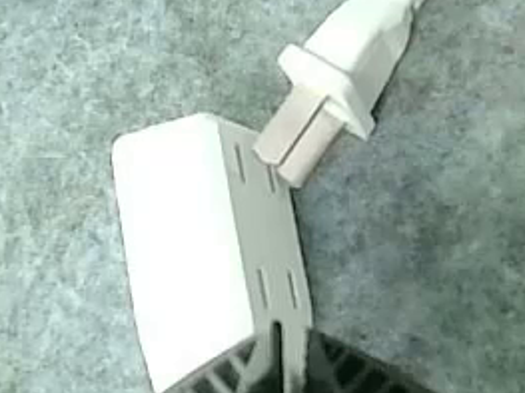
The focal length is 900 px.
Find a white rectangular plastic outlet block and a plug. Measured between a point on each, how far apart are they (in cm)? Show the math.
White rectangular plastic outlet block: pixel (204, 212), depth ≈ 14.3 cm
Plug: pixel (338, 72), depth ≈ 15.5 cm
Gap in the image plane ≈ 3.2 cm
Depth gap = 15.5 - 14.3 = 1.2 cm
Straight-line distance = sqrt(gap in the image plane^2 + depth gap^2) = sqrt(3.2^2 + 1.2^2) = 3.4 cm
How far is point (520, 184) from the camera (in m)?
0.159
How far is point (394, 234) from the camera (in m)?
0.166
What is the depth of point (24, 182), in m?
0.199
